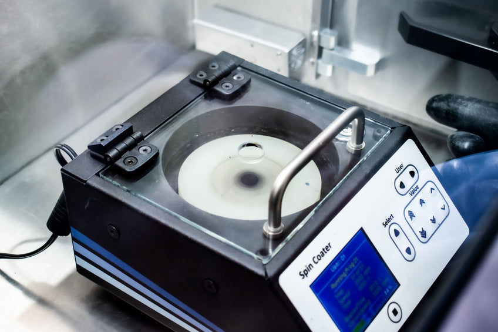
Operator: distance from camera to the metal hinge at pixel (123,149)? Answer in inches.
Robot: 24.1in
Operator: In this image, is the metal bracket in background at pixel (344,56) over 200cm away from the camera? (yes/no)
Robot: No
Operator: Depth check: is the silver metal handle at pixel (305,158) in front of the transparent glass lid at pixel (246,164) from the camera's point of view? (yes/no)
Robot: Yes
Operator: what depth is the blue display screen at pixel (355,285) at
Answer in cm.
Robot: 57.9cm
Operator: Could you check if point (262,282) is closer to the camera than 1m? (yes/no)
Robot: Yes
